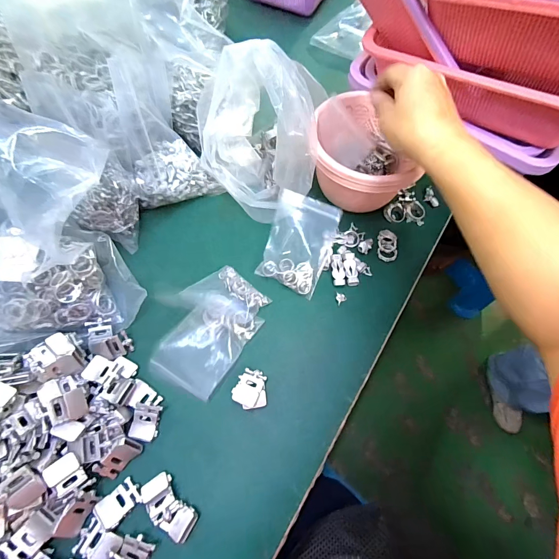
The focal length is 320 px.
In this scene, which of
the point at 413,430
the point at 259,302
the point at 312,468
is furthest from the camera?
the point at 413,430

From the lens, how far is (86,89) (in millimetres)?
374

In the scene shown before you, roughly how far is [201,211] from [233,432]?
0.285m

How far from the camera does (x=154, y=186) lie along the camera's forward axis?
411mm

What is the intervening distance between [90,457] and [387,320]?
33.7cm

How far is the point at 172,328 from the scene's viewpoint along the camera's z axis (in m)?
0.371

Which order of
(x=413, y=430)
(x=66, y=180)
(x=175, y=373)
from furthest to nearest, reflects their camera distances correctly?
(x=413, y=430)
(x=175, y=373)
(x=66, y=180)

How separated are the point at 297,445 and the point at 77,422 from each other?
8.32 inches

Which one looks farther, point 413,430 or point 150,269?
point 413,430

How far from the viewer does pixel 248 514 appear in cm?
30.3

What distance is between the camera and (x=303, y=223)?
1.305ft

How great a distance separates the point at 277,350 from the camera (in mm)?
366

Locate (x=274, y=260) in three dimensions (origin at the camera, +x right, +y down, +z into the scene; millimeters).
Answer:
(-4, -23, 396)

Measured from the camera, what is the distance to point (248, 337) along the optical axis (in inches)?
14.37

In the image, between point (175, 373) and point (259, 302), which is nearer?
point (175, 373)

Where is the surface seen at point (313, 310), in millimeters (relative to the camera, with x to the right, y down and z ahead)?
(42, 38, 385)

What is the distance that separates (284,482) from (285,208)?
0.303 metres

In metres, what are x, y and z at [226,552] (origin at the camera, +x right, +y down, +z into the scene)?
(-0.047, 0.249, 0.291)

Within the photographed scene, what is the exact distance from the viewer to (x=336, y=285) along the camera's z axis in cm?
39.5

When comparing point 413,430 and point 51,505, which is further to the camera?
point 413,430

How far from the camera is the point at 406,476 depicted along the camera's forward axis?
0.911m

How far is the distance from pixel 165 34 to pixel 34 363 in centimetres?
40.9

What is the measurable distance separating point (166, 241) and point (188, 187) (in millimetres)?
77
